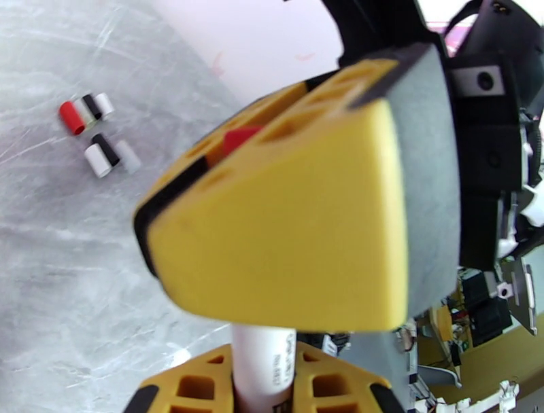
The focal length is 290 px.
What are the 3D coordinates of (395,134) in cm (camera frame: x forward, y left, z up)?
(3.3, -1.7, 1.0)

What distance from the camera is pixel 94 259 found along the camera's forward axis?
0.206 m

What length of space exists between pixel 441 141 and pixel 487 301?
2666 mm

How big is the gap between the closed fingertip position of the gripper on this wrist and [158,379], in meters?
0.042

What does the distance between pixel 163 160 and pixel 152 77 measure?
0.157m

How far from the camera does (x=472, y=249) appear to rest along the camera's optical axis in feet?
0.223

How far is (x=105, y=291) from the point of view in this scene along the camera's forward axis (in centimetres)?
20.1

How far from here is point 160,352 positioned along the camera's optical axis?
213 millimetres

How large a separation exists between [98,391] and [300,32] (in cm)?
65.0

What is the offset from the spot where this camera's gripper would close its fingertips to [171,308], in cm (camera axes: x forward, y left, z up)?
(15.3, 9.1, -3.9)

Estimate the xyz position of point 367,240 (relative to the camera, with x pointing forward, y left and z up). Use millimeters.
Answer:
(34, -12, -3)

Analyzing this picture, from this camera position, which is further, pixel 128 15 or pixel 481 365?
pixel 481 365

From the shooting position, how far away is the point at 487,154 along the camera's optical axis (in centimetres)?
6.0

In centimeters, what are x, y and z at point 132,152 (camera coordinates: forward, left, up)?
(27.4, 14.2, 6.6)

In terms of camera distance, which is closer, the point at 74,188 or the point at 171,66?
the point at 74,188

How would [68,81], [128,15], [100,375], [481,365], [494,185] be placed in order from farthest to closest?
1. [481,365]
2. [128,15]
3. [68,81]
4. [100,375]
5. [494,185]

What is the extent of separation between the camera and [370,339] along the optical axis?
0.513 meters

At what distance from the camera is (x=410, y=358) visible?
2.101ft

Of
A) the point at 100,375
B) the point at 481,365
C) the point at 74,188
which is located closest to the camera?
the point at 100,375

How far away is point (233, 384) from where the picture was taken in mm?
65

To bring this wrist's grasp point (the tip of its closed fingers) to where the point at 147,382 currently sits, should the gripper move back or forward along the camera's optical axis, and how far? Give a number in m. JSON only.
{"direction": "back", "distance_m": 0.028}

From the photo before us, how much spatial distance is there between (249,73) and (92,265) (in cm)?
51.2

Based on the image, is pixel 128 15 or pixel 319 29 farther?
pixel 319 29

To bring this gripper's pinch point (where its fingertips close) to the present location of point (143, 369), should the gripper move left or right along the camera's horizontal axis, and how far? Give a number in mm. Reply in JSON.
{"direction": "left", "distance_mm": 104}

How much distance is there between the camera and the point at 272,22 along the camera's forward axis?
497 mm

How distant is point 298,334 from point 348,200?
356 mm

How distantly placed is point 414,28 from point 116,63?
38.8cm
